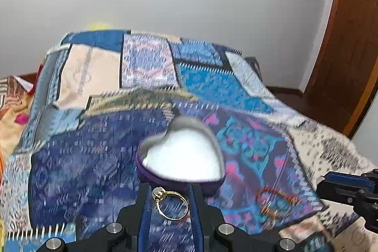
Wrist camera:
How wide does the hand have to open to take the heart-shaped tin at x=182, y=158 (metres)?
Maybe 0.098 metres.

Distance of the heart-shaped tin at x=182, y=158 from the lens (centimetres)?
23.3 centimetres from the camera.

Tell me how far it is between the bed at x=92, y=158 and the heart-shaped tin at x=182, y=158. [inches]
About 4.3 inches.

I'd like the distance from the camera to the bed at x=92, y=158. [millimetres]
232 millimetres or so.

